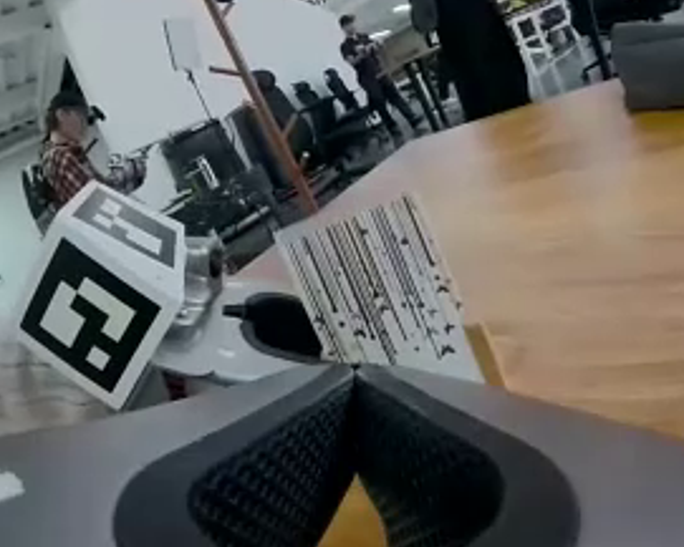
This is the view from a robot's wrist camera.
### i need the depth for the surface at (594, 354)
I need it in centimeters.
21.6

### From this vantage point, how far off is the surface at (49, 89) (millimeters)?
3420

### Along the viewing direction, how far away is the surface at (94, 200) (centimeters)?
16.2

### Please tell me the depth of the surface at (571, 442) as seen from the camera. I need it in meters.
0.064

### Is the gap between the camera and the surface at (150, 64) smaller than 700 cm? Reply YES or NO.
YES

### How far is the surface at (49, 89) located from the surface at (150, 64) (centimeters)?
186.3

